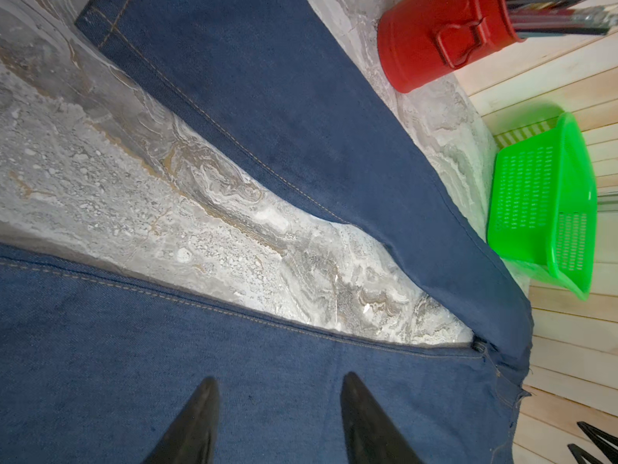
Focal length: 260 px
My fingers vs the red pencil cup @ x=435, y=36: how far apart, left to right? For the red pencil cup @ x=435, y=36: 6.3 inches to the right.
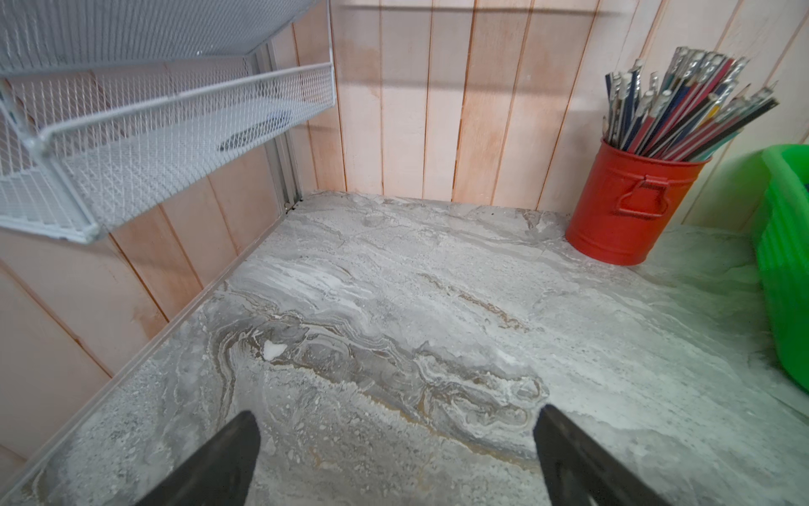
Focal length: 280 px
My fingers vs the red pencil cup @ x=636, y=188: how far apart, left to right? For the red pencil cup @ x=636, y=188: 9.6 inches to the right.
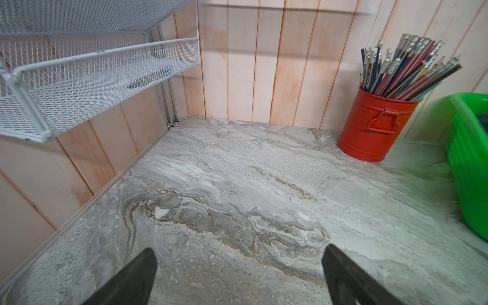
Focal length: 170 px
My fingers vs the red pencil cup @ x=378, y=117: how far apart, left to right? For the red pencil cup @ x=378, y=117: 9.5 inches to the right.
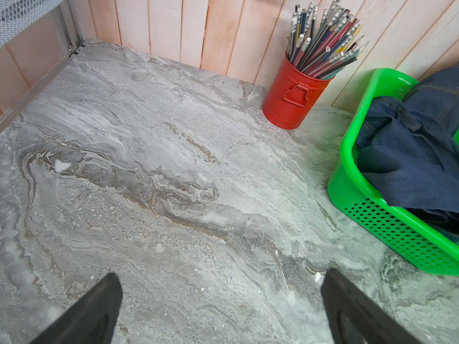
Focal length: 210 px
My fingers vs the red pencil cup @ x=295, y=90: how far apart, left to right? For the red pencil cup @ x=295, y=90: 5.3 inches to the right.
